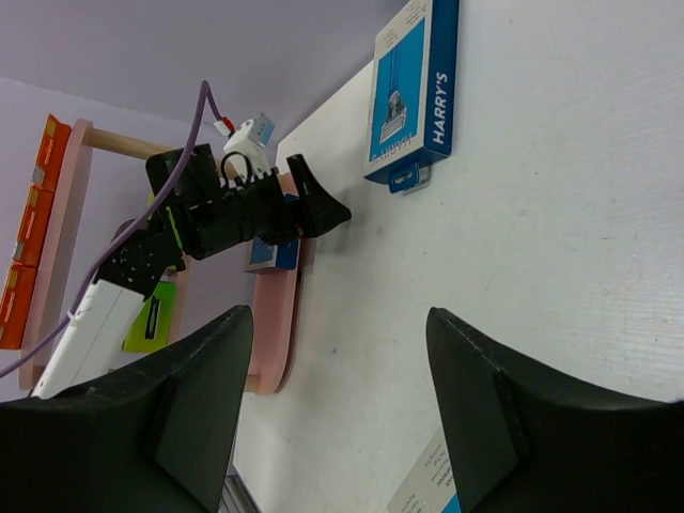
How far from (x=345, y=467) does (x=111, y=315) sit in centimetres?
30.5

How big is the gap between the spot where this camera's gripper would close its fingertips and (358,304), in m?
0.37

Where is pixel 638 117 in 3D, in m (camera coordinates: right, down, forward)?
(0.181, -0.084, 0.252)

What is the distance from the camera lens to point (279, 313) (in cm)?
68.3

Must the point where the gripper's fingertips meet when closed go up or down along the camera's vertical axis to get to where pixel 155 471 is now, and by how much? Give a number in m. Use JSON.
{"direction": "down", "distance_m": 0.020}

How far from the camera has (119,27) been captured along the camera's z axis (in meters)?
0.60

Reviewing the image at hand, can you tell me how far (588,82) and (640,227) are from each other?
0.11 m

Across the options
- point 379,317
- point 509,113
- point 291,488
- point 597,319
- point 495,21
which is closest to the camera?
point 597,319

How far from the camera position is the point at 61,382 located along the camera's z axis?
414 millimetres

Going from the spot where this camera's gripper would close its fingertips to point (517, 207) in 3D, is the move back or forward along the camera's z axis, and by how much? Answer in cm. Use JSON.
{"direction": "forward", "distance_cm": 17.4}

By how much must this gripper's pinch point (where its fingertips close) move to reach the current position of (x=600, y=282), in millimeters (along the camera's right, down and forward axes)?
(163, -2, 107)

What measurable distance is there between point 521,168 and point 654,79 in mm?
98

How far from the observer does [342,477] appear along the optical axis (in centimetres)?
48.0

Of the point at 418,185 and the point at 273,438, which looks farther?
the point at 273,438

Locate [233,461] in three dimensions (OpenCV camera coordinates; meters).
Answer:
(-0.221, 0.428, 0.868)

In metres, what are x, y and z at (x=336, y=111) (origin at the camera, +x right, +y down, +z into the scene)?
(-0.006, -0.233, 0.684)

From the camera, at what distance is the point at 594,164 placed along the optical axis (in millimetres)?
272

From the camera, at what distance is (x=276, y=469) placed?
65.7 cm

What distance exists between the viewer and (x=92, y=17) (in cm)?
57.9

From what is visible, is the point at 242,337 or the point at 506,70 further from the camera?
the point at 506,70

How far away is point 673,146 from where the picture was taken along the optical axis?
232 millimetres

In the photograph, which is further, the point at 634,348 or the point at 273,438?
the point at 273,438

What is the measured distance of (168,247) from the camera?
436mm

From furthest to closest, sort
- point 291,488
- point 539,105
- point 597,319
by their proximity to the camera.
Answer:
point 291,488
point 539,105
point 597,319

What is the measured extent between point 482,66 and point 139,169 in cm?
72.0

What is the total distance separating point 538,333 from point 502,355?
0.725ft
